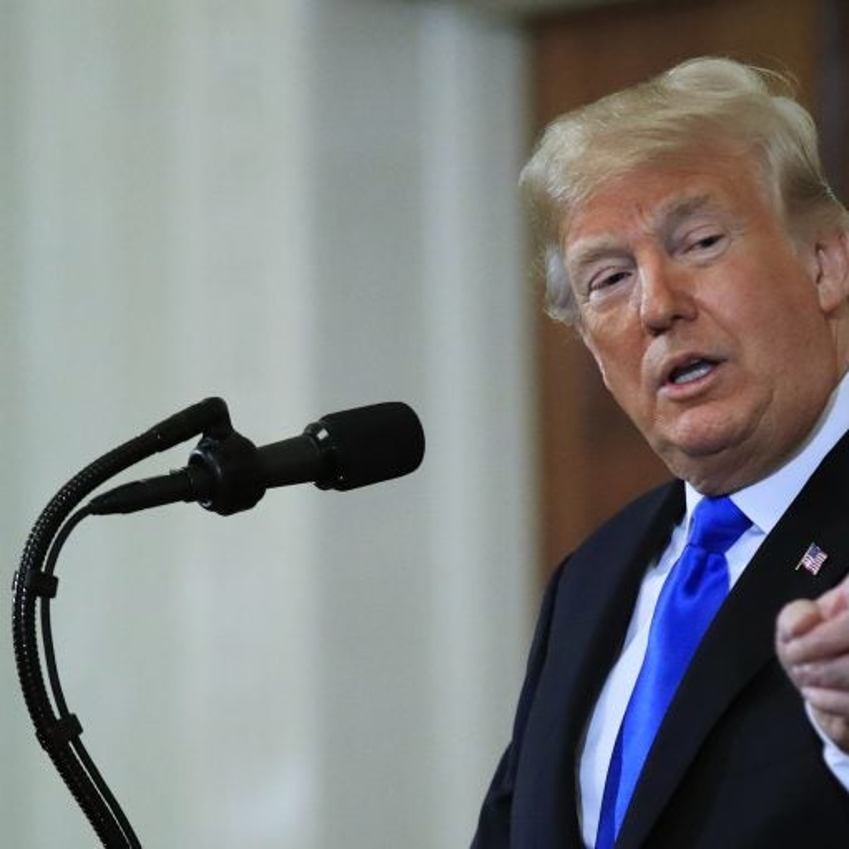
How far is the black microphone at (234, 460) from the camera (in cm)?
644.3
